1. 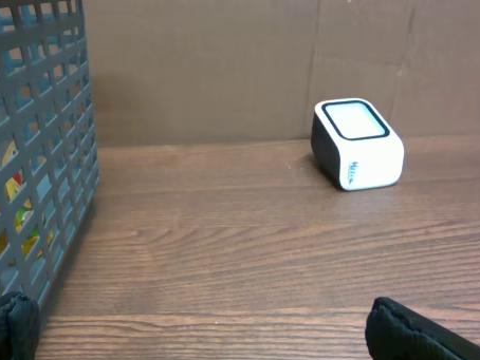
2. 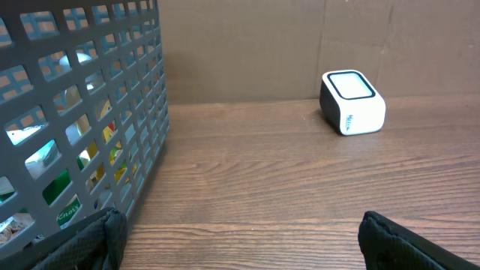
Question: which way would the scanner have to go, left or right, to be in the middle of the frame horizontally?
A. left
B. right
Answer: A. left

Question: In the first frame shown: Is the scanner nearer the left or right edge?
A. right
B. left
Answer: A. right

